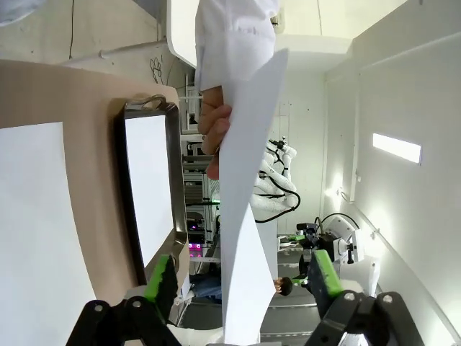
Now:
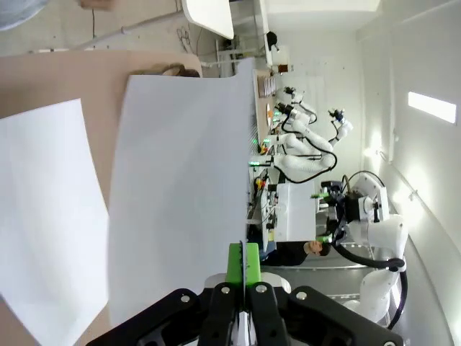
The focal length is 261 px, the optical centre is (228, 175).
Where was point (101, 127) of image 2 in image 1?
[81, 156]
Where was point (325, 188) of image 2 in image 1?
[301, 231]
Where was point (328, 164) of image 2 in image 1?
[291, 204]
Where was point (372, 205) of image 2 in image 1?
[346, 247]
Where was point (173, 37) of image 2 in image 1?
[146, 67]
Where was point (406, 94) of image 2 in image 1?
[371, 135]
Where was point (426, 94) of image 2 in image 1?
[390, 136]
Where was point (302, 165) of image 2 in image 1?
[266, 204]
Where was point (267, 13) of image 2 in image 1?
hidden
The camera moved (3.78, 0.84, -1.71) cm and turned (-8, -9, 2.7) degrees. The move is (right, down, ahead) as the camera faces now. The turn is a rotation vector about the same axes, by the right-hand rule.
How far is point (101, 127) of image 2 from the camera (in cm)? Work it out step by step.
Same point in image 1: (81, 156)
Lens distortion: too large to triangulate
Depth: about 34.8 cm
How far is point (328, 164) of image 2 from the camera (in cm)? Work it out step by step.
Same point in image 1: (291, 204)
Lens distortion: small
Without the rotation = (291, 204) rotated by (8, 9, -2.7) degrees = (337, 164)
Disparity in x = 337 - 328 = 9 px, too small to triangulate
Depth: about 211.7 cm
